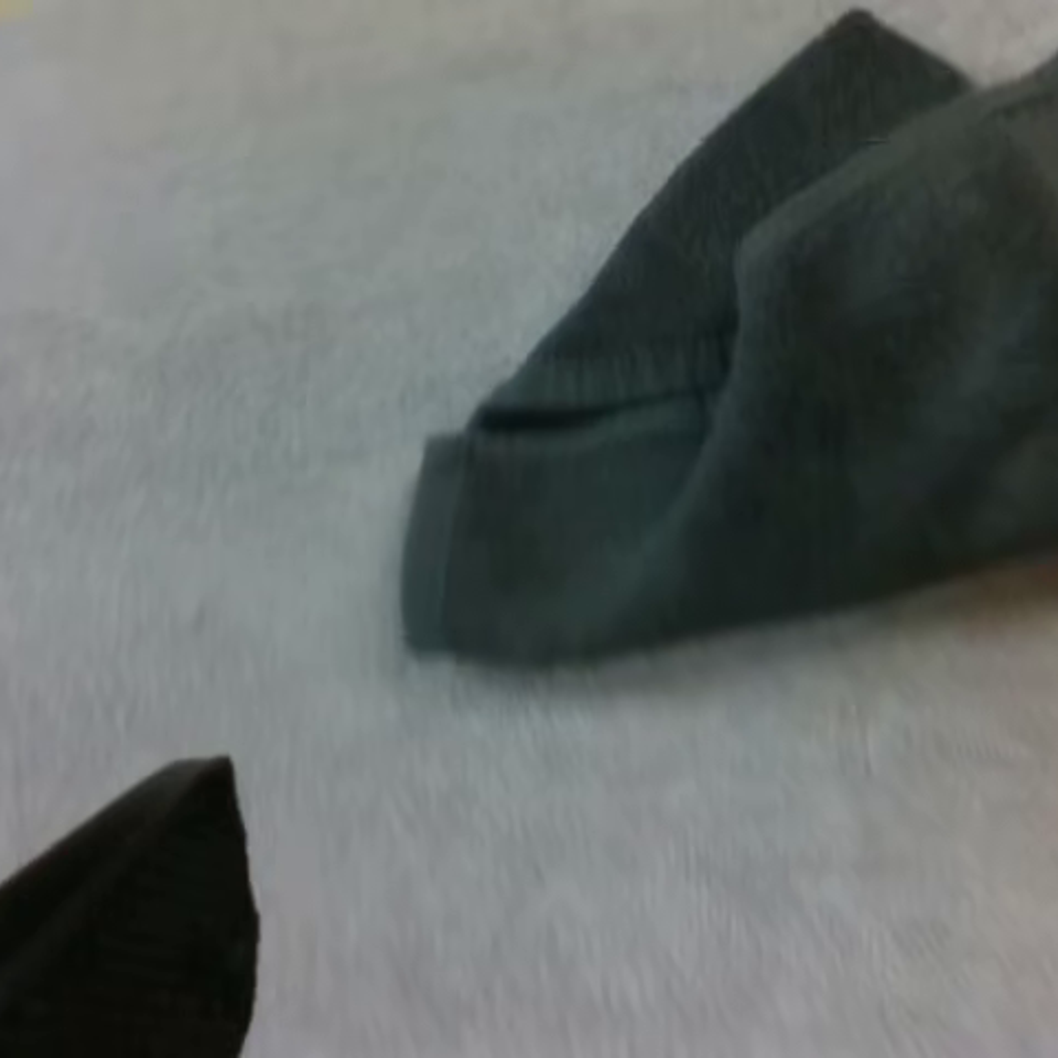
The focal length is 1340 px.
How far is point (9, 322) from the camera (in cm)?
48.2
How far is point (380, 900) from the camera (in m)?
0.38
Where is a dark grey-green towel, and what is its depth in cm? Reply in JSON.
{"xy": [922, 325], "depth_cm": 32.3}
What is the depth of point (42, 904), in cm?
8.1
